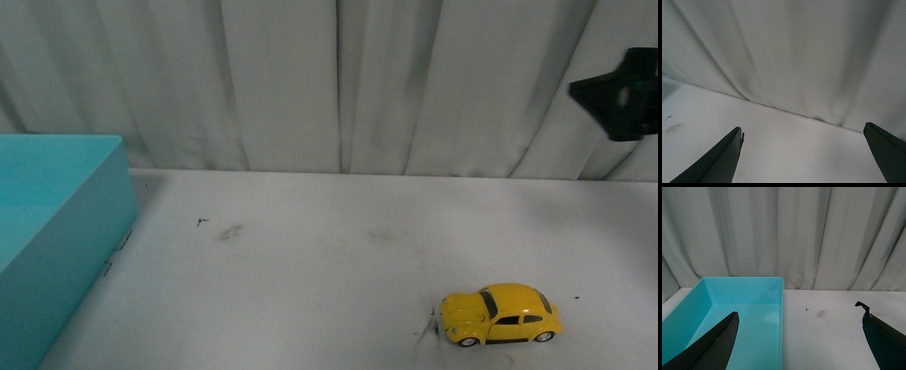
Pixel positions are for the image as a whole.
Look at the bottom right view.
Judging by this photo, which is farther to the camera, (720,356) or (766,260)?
(766,260)

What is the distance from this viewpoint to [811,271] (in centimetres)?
51.4

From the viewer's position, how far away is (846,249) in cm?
45.7

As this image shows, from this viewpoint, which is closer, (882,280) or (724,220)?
(724,220)

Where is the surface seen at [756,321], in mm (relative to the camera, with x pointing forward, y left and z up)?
(437, 79, -116)

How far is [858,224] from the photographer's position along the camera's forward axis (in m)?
0.41

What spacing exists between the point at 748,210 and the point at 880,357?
41.5cm

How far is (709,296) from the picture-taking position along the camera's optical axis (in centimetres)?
47.3

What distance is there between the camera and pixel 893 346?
75mm

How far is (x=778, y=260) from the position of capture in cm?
48.4

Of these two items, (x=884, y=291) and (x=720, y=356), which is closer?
(x=720, y=356)

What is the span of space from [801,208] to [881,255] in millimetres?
291

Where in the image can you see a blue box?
(742,279)

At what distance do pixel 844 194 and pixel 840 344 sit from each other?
1.221 ft

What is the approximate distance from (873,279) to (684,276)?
67.8 centimetres

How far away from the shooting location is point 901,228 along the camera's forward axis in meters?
0.43

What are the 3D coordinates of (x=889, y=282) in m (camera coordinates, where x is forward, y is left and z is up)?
(0.542, -0.381, -0.006)

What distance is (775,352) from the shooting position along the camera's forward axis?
1.159 feet
